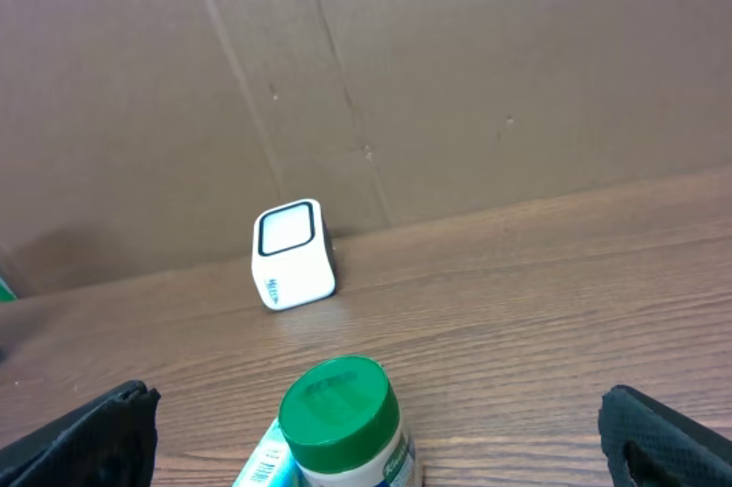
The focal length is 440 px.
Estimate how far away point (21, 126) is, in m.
0.691
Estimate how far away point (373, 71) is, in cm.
56.4
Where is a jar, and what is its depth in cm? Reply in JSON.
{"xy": [340, 415], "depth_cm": 23.8}
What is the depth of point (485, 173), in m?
0.602
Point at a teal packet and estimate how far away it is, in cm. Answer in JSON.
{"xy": [279, 471], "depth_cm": 26.1}
